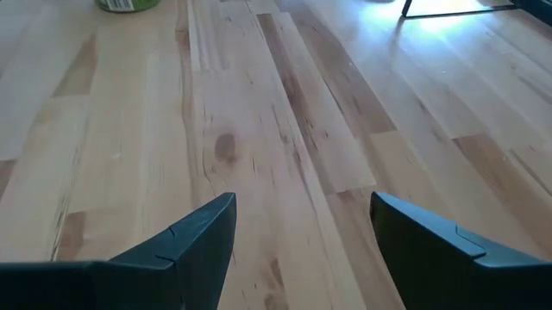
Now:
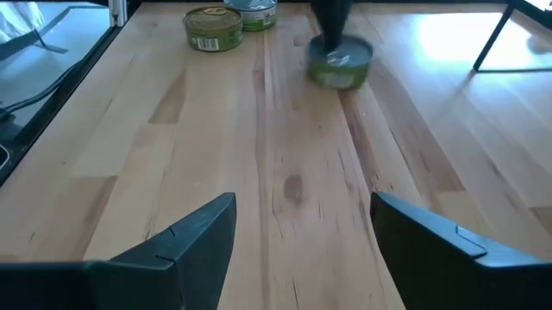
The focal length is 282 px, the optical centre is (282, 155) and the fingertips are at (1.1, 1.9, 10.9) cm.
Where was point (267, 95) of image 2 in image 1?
[193, 54]
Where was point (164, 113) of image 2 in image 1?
[71, 82]
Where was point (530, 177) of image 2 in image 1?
[453, 112]
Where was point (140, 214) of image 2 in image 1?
[49, 197]
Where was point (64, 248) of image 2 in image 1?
out of view
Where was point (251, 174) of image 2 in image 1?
[178, 138]
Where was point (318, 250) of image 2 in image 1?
[255, 207]
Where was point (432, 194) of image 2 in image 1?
[366, 136]
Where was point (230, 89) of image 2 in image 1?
[150, 51]
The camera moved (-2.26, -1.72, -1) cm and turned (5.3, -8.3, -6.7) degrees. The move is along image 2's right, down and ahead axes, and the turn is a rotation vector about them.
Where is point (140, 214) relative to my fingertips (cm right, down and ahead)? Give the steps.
Match in image 1: (49, 197)
Lens distortion: small
Without the rotation = (49, 197) rotated by (-5.3, 8.3, 6.7) degrees = (104, 195)
Parallax in x = 104 − 140 = -36 px
Pixels from centre = 104 − 282 = -178 px
Depth = (focal length × move right − pixels from centre × move ahead) ÷ parallax = (282 × (-2.26) − (-178) × (-1)) ÷ (-36) = (-637.32 − 178) ÷ (-36) = -815.32 ÷ (-36) = 22.6 cm
Right of the camera = (x − centre x) × depth ÷ focal length = (140 − 282) × 22.6 ÷ 282 = -11.4 cm
Down from the camera = (y − centre y) × depth ÷ focal length = (214 − 155) × 22.6 ÷ 282 = 4.7 cm
Offset = (right, down, depth) − fingertips = (-11.4, 4.7, 22.6) − (1.1, 1.9, 10.9) = (-12.5, 2.8, 11.7) cm
Is that point where the fingertips would close? no
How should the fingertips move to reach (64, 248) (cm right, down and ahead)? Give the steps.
Match in image 1: out of view, so can't triangulate
Estimated depth ≈ 20.1 cm
Right of the camera ≈ -15.8 cm
Down from the camera ≈ 6.7 cm
Offset = (right, down, depth) − fingertips = (-15.8, 6.7, 20.1) − (1.1, 1.9, 10.9) = (-16.9, 4.8, 9.2) cm
Is that point where the fingertips would close? no
